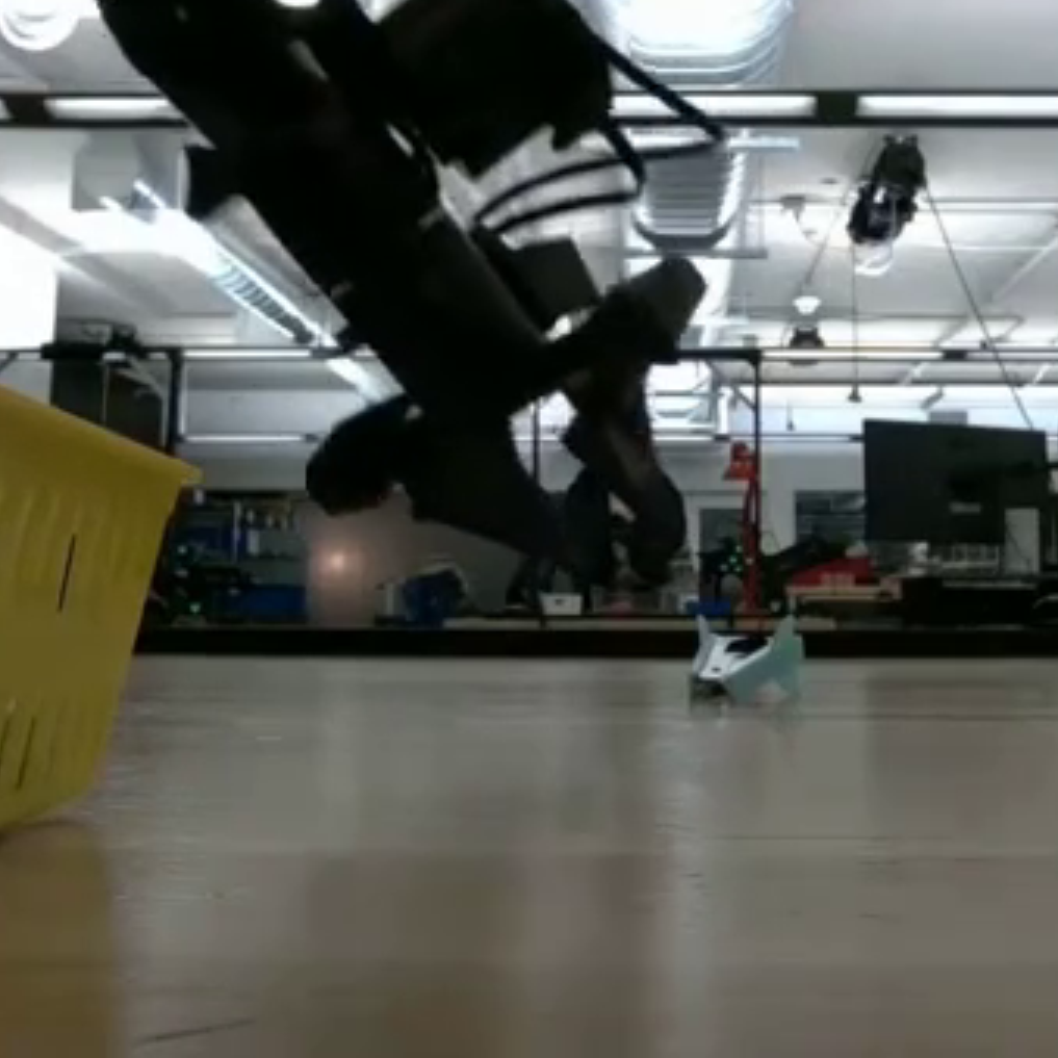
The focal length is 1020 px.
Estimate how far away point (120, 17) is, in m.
0.350
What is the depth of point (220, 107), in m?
0.386
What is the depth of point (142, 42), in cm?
34.8
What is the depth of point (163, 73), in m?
0.363
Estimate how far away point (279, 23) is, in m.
0.380
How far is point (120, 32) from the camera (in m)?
0.349
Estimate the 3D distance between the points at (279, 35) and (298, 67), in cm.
1.9
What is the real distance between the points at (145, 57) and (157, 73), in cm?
1.1
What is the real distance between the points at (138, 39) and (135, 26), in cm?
0.5
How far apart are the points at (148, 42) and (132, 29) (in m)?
0.007
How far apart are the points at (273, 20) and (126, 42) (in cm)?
5.2
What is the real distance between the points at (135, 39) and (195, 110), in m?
0.043
